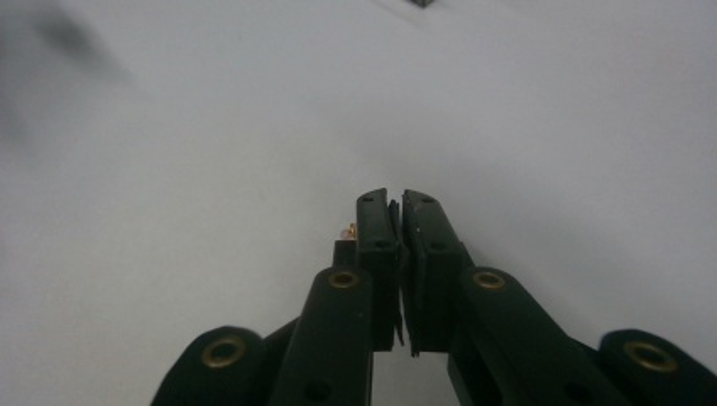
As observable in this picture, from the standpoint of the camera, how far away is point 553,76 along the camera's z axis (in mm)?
169

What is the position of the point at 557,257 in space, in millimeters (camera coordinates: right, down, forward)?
(70, 19, 128)

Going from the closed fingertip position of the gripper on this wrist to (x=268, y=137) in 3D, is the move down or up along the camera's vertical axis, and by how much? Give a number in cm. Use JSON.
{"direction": "up", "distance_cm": 3.6}

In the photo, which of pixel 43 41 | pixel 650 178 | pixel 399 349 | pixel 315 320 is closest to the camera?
pixel 315 320

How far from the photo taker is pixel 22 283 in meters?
0.141

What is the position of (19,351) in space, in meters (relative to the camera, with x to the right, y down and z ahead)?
(-0.119, 0.052, 0.129)

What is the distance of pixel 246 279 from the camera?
0.440 feet

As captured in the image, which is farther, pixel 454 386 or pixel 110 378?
pixel 110 378

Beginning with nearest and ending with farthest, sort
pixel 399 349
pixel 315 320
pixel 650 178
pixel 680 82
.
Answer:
pixel 315 320
pixel 399 349
pixel 650 178
pixel 680 82

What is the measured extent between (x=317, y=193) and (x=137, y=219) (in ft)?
0.246

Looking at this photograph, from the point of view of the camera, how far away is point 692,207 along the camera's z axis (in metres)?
0.133

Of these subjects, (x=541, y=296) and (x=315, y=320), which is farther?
(x=541, y=296)

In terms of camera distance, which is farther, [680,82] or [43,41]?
[43,41]

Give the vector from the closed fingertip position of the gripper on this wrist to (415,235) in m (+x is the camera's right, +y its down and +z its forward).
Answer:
(0.004, 0.001, -0.030)

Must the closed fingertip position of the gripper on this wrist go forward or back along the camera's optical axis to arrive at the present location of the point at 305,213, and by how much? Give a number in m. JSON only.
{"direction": "forward", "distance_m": 0.033}

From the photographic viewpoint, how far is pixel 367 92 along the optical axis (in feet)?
0.570

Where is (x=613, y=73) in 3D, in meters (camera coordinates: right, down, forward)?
(0.117, -0.059, 0.167)

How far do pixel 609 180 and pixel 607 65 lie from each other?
0.065 m

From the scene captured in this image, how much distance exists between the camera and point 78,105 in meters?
0.186

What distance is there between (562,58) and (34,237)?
0.808 ft

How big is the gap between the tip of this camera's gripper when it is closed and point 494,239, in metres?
0.047

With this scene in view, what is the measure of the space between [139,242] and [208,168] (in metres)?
0.041

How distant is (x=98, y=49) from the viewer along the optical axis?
207 mm

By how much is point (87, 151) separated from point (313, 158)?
0.109 meters

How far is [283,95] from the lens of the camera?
6.99 inches

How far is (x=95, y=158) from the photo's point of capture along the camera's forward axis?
16.8cm

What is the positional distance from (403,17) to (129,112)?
14.9cm
